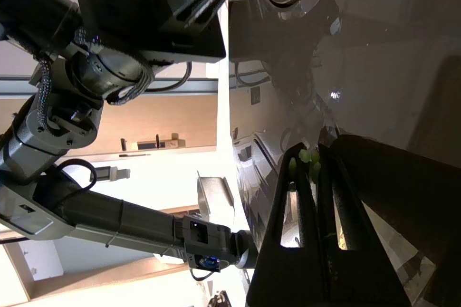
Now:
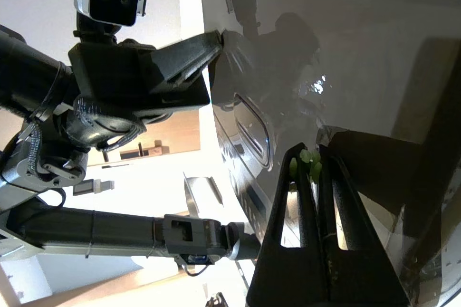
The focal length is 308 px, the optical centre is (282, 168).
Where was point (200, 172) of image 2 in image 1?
[214, 171]
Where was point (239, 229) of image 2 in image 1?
[249, 238]
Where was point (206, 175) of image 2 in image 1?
[219, 175]
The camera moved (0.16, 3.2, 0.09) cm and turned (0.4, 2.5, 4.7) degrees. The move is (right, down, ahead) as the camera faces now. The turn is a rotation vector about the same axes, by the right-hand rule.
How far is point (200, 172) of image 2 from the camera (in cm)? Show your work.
Same point in image 1: (214, 171)
Lens distortion: small
Without the rotation = (214, 171) rotated by (-0.4, -2.5, -4.7) degrees = (200, 179)
Shift in y = 179 - 172 = 7 px, too small to triangulate
Depth ≈ 119.0 cm
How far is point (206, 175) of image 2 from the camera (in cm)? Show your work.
Same point in image 1: (219, 175)
Lens distortion: small
Without the rotation = (219, 175) rotated by (-0.4, -2.5, -4.7) degrees = (206, 183)
Shift in y = 183 - 175 = 8 px, too small to triangulate
Depth ≈ 119.5 cm
